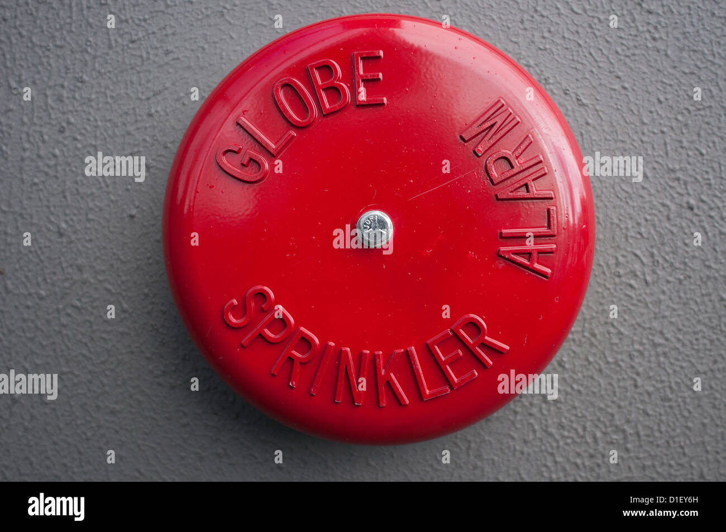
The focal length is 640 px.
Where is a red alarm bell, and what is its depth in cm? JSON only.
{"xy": [378, 229], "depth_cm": 30.0}
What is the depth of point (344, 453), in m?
0.352
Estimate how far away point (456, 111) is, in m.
0.305
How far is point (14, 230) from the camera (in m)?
0.354
